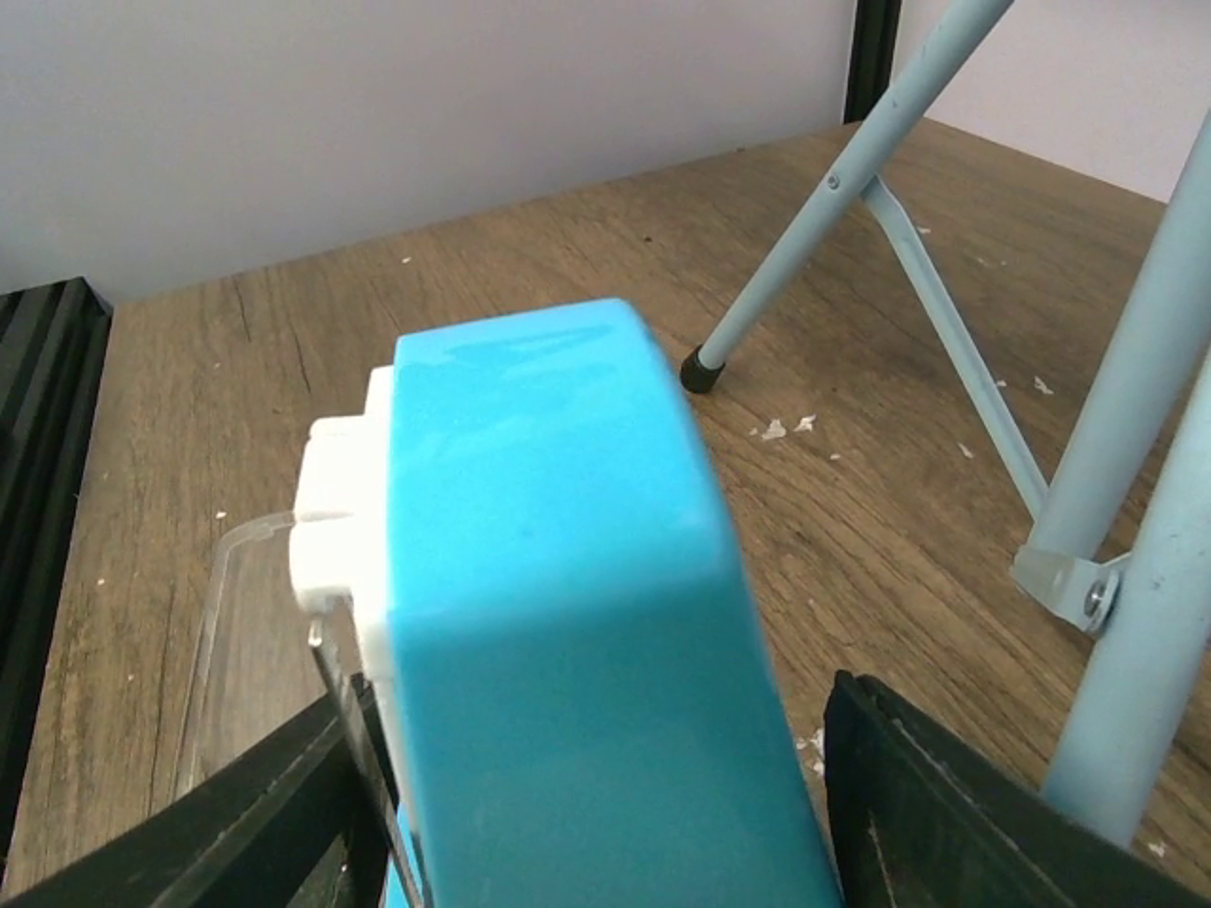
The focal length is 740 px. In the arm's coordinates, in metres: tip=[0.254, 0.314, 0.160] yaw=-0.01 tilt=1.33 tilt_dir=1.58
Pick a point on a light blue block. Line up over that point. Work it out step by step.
Light blue block: at (598, 736)
Spot straight below the gripper: (614, 720)
Error right in the picture ≈ 0.001 m
Error up in the picture ≈ -0.023 m
Picture right, in the arm's axes = (cos(yaw), sin(yaw)) = (cos(-0.01), sin(-0.01)) = (1.000, -0.010)
Picture up, in the arm's axes = (-sin(yaw), cos(yaw)) = (0.010, 1.000)
Move = error right × picture right + error up × picture up = 0.001 × (1.000, -0.010) + (-0.023) × (0.010, 1.000) = (0.001, -0.023) m
Goal = tip + move = (0.254, 0.314) + (0.001, -0.023) = (0.255, 0.291) m
Distance to move = √(0.001² + (-0.023)²) = 0.023 m
Lined up to begin with (within 0.02 m)? 0.023 ≥ 0.02, so no
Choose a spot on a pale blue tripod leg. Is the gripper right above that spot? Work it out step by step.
Pale blue tripod leg: at (1162, 331)
Spot straight below the gripper: (614, 720)
Error right in the picture ≈ 0.132 m
Error up in the picture ≈ 0.105 m
Picture right, in the arm's axes = (cos(yaw), sin(yaw)) = (cos(-0.01), sin(-0.01)) = (1.000, -0.010)
Picture up, in the arm's axes = (-sin(yaw), cos(yaw)) = (0.010, 1.000)
Move = error right × picture right + error up × picture up = 0.132 × (1.000, -0.010) + 0.105 × (0.010, 1.000) = (0.133, 0.104) m
Goal = tip + move = (0.254, 0.314) + (0.133, 0.104) = (0.387, 0.418) m
Distance to move = √(0.133² + 0.104²) = 0.169 m
Lined up (within 0.02 m)? 0.169 ≥ 0.02, so no
